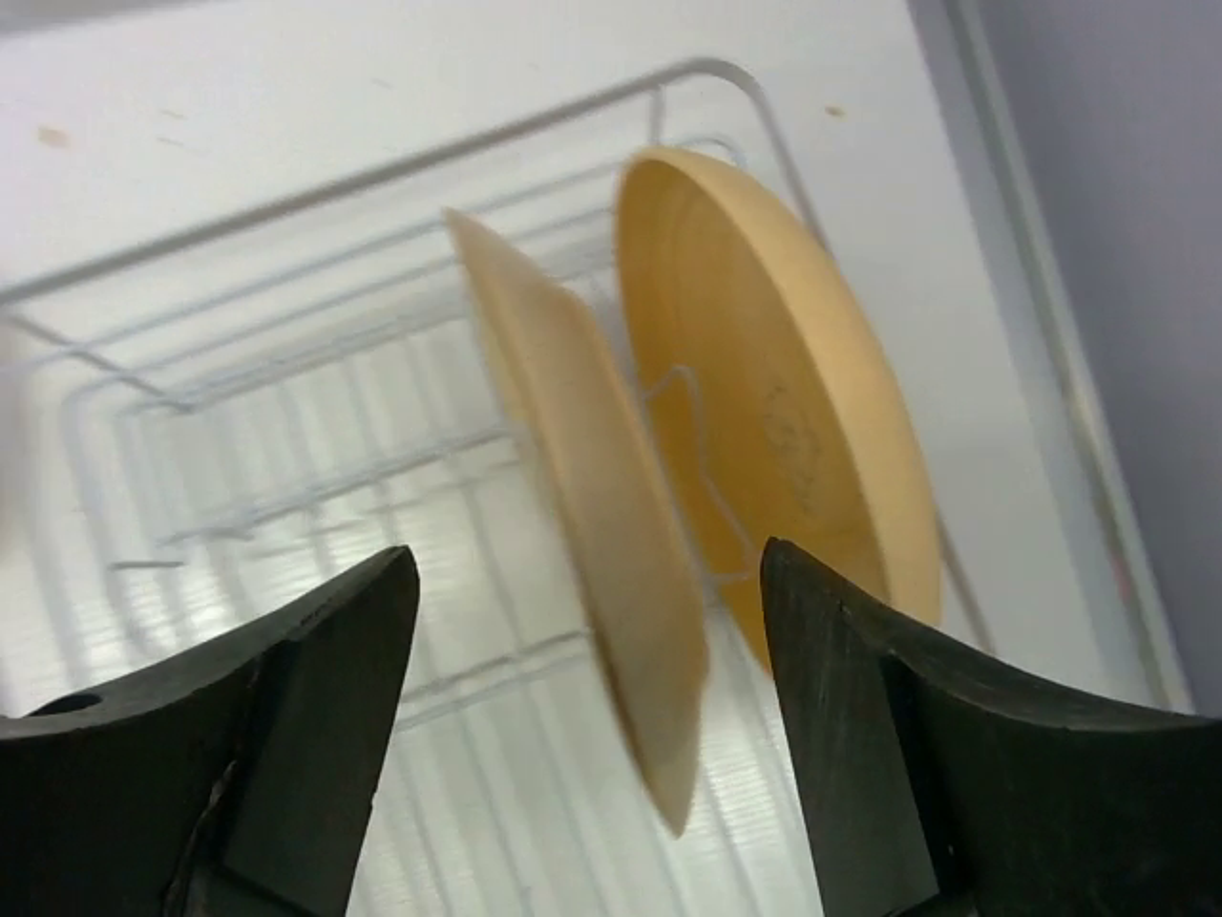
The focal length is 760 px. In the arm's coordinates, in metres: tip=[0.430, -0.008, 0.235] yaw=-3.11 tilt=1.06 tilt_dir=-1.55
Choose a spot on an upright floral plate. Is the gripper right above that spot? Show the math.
Upright floral plate: at (573, 497)
Going straight down, the gripper lands at: (588, 562)
Offset right in the image ~ -0.003 m
Offset up in the image ~ 0.013 m
Image right, in the arm's axes = (cos(yaw), sin(yaw)) = (cos(-3.11), sin(-3.11)) = (-1.000, -0.032)
Image up, in the arm's axes = (-sin(yaw), cos(yaw)) = (0.032, -1.000)
Move = offset right * image right + offset up * image up = -0.003 * (-1.000, -0.032) + 0.013 * (0.032, -1.000) = (0.003, -0.013) m
New position = tip + move = (0.430, -0.008) + (0.003, -0.013) = (0.433, -0.021) m
Length of the move = sqrt(0.003**2 + (-0.013)**2) = 0.013 m
Lined up (within 0.02 m)? 0.013 < 0.02, so yes
